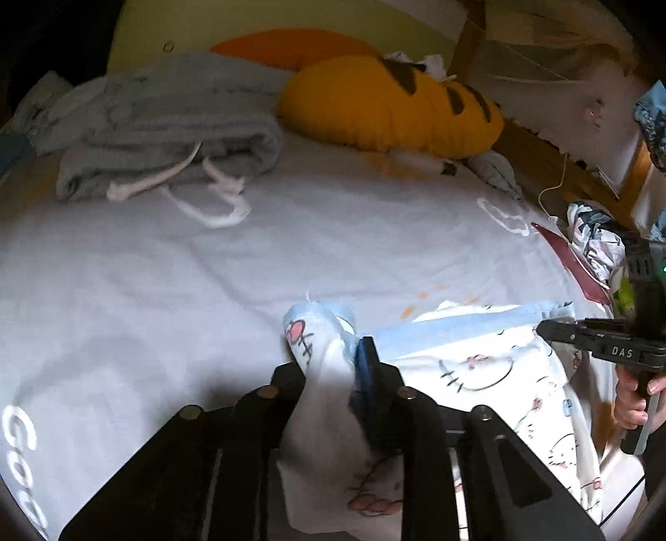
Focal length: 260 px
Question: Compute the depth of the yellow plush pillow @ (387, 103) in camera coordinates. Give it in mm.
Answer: The depth of the yellow plush pillow @ (387, 103) is 367 mm.

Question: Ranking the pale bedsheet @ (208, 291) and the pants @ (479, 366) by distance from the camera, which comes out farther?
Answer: Of the pale bedsheet @ (208, 291) and the pants @ (479, 366), the camera is farther from the pale bedsheet.

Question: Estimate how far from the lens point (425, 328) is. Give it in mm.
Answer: The estimated depth of point (425, 328) from the camera is 146 mm.

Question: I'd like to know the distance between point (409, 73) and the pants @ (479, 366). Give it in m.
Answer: Between point (409, 73) and the pants @ (479, 366), the distance is 0.530 m.

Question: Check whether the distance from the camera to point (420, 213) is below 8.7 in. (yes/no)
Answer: no

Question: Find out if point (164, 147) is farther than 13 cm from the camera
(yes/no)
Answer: yes

